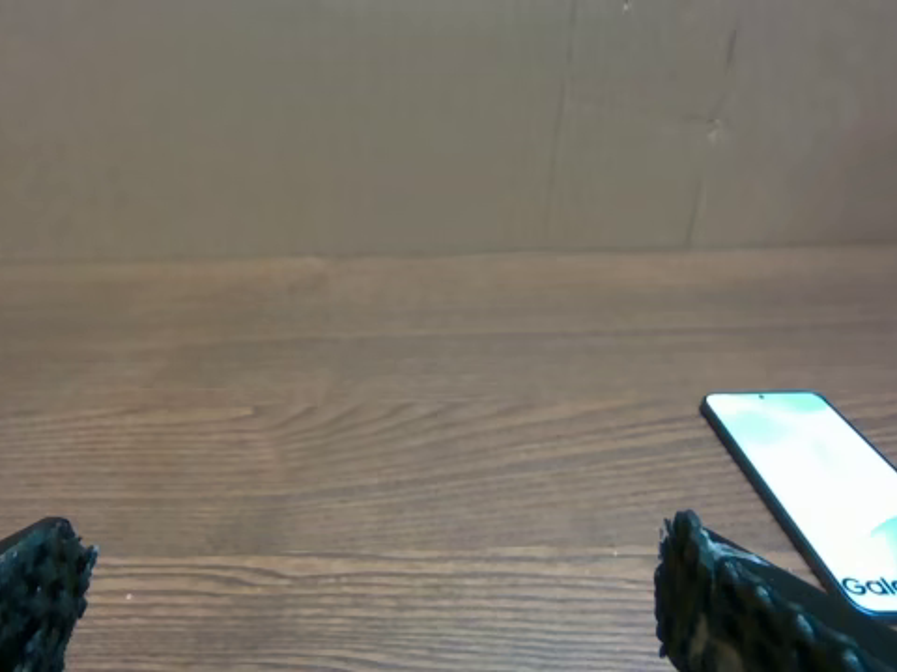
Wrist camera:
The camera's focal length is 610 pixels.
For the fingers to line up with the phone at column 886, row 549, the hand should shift 23.8 cm to the right.
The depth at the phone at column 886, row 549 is 28.1 cm.
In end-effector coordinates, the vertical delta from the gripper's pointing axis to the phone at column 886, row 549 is 14.1 cm down.
